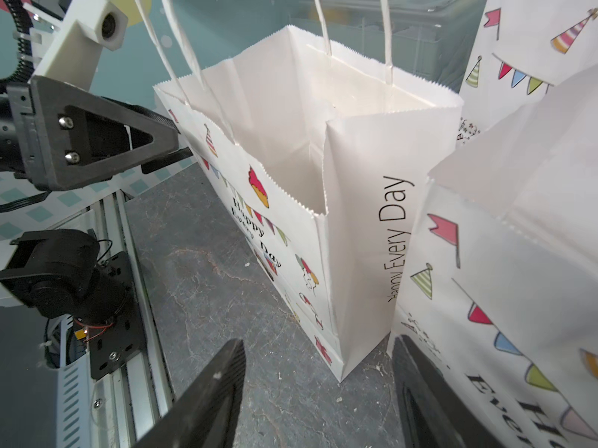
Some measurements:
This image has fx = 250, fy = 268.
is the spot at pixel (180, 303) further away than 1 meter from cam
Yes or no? no
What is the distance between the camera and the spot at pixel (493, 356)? 11.1 centimeters
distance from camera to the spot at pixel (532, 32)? 19.2 centimeters
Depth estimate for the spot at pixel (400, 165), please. 13.0 centimeters
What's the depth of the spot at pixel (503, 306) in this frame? 9.2 centimeters
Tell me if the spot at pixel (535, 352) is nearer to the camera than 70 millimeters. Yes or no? no
